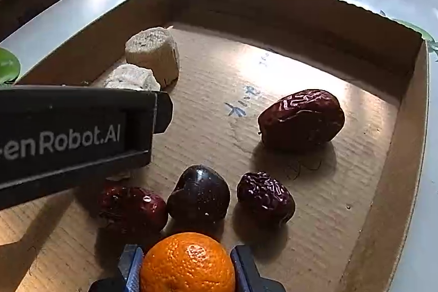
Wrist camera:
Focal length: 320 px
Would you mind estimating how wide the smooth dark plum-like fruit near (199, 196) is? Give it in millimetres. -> 24 millimetres
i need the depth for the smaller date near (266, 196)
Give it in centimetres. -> 12.7 centimetres
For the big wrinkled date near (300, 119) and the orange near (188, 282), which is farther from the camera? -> The big wrinkled date
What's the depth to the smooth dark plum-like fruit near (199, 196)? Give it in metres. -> 0.127 metres
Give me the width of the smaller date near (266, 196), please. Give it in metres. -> 0.027 metres
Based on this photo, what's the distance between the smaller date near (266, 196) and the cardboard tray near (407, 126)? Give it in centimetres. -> 9.1 centimetres
